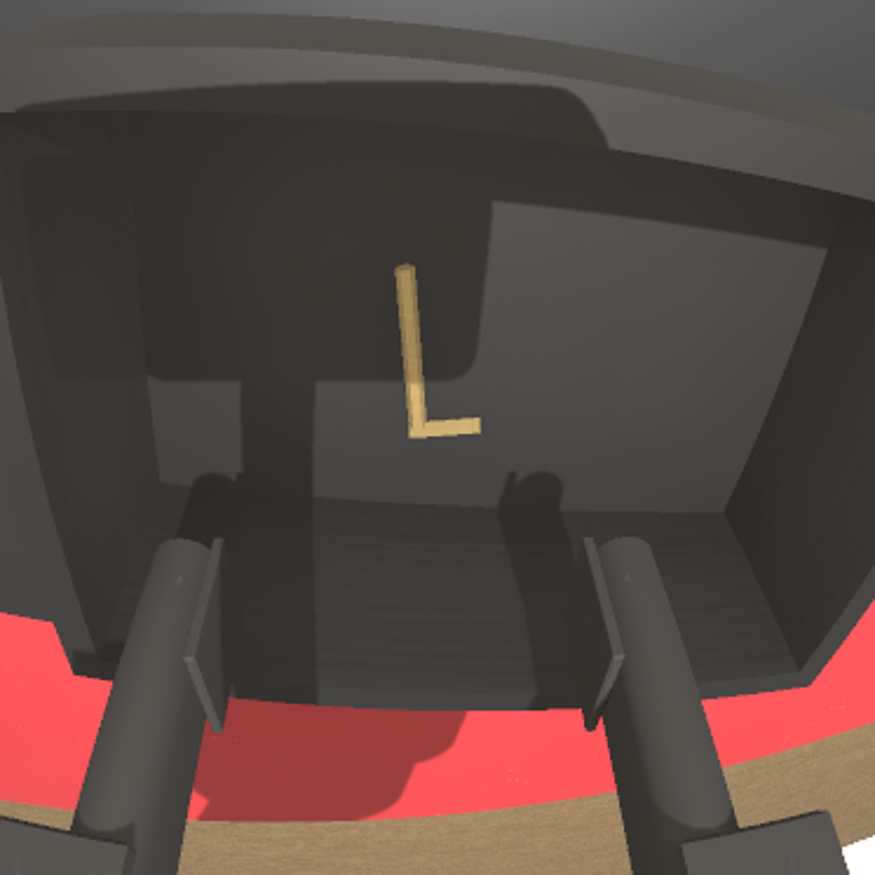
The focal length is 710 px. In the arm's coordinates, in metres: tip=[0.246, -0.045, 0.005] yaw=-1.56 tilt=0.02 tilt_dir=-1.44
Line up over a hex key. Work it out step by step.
Hex key: pixel (414, 367)
Where the gripper would land: (399, 427)
Gap right in the picture ≈ 0.003 m
Gap up in the picture ≈ 0.019 m
Picture right, in the arm's axes = (cos(yaw), sin(yaw)) = (cos(-1.56), sin(-1.56)) = (0.011, -1.000)
Picture up, in the arm's axes = (-sin(yaw), cos(yaw)) = (1.000, 0.011)
Move = gap right · picture right + gap up · picture up = 0.003 · (0.011, -1.000) + 0.019 · (1.000, 0.011) = (0.019, -0.003) m
Target = tip + move = (0.246, -0.045) + (0.019, -0.003) = (0.265, -0.048) m
Length of the move = √(0.019² + (-0.003)²) = 0.019 m
Lined up already (within 0.02 m)? 0.019 < 0.02, so yes
